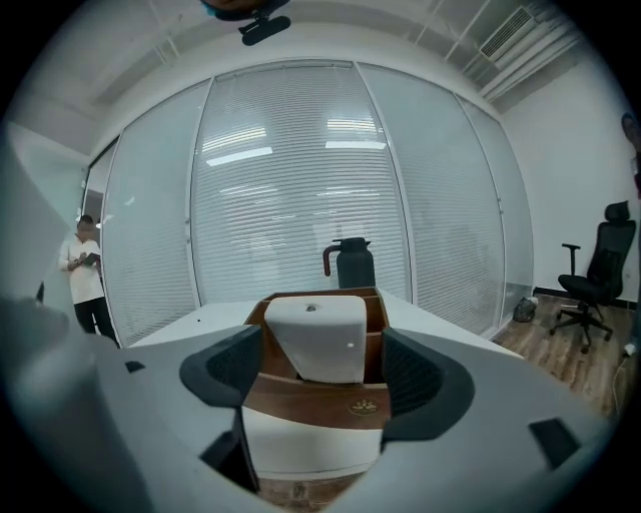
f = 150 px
> I'm wondering how far the dark jug at (351,264) is from the spot at pixel (406,240). (Unit: inches)
approx. 15.4 in
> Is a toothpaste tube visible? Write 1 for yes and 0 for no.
0
> Measure the straight-line distance from the spot at pixel (450,193) to the spot at pixel (415,292). (Unit: inches)
approx. 25.1 in
> Please report the distance between the lens and the spot at pixel (454,300). (Unit: inches)
approx. 28.5 in
